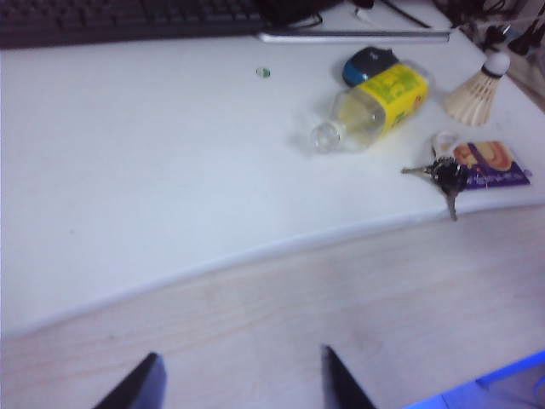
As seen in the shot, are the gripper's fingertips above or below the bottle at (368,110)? In the shot, the gripper's fingertips are below the bottle at (368,110).
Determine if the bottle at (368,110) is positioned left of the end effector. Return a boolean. false
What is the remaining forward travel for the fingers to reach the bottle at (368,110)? 33.3 centimeters more.
